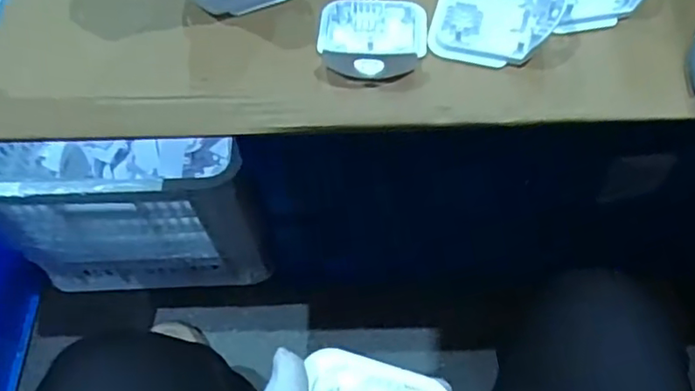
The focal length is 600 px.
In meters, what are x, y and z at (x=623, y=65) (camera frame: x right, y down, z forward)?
(0.225, -0.106, 0.484)

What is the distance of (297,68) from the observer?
490 millimetres

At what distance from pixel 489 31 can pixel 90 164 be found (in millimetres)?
629

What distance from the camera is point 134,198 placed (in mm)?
718

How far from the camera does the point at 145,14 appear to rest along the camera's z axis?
52.7 centimetres

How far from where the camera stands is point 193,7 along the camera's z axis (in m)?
0.53

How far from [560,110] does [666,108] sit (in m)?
0.08

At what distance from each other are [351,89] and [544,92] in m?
0.15

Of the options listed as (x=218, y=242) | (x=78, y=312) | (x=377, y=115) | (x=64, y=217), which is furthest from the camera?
(x=78, y=312)

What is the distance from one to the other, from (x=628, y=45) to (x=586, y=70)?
4.4 cm

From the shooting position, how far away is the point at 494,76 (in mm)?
482

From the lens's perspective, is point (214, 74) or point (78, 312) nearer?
point (214, 74)

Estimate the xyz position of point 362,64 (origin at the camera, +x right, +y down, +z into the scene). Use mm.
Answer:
(12, -101, 467)

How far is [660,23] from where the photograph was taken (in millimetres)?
494

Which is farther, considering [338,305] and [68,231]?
[338,305]

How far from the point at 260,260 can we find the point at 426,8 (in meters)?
0.48

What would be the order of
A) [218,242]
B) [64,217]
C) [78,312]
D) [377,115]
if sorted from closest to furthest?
1. [377,115]
2. [64,217]
3. [218,242]
4. [78,312]

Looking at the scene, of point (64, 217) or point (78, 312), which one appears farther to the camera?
point (78, 312)

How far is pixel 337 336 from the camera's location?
0.90 meters

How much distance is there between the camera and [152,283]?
0.95m

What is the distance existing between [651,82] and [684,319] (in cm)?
51.0

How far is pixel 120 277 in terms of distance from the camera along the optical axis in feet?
3.10

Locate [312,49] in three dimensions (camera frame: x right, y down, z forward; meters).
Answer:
(-0.028, -0.120, 0.497)
